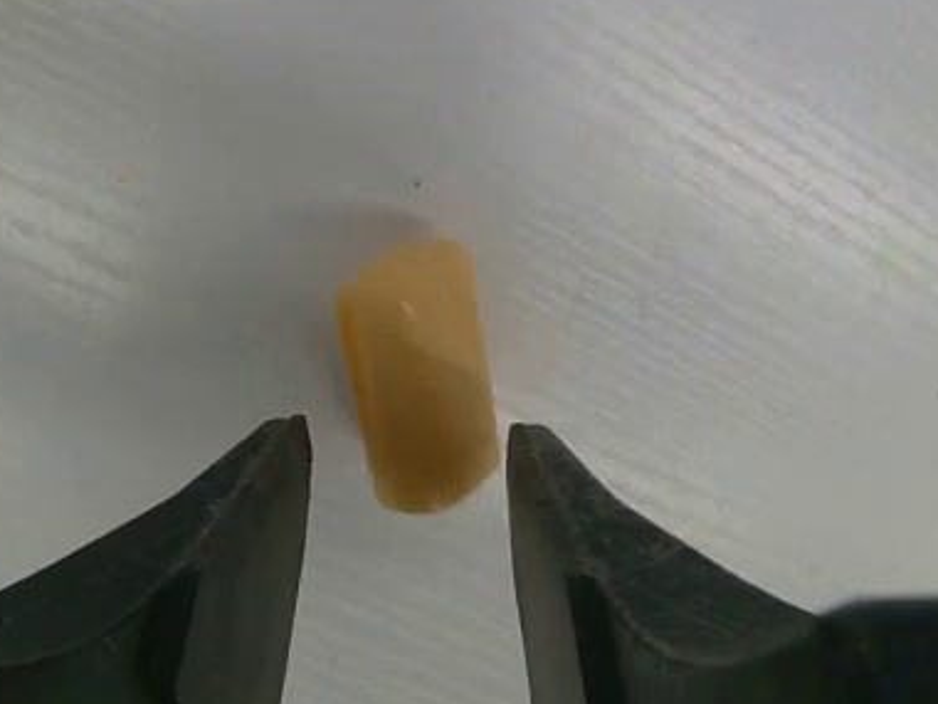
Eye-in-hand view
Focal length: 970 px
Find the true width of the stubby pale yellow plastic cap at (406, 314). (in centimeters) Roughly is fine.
Around 2cm
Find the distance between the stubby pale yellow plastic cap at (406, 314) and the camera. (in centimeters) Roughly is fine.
Around 15cm
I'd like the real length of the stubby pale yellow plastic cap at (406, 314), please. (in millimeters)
Around 43mm
